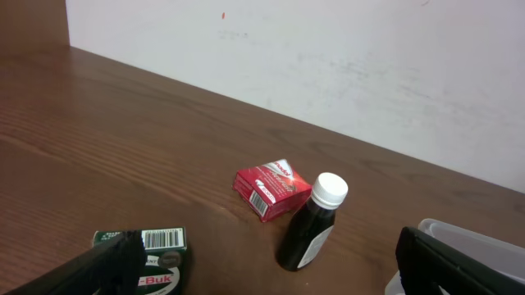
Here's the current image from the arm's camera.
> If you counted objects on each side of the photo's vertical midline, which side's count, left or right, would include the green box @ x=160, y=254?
left
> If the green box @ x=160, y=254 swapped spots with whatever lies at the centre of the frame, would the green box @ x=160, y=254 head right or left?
right
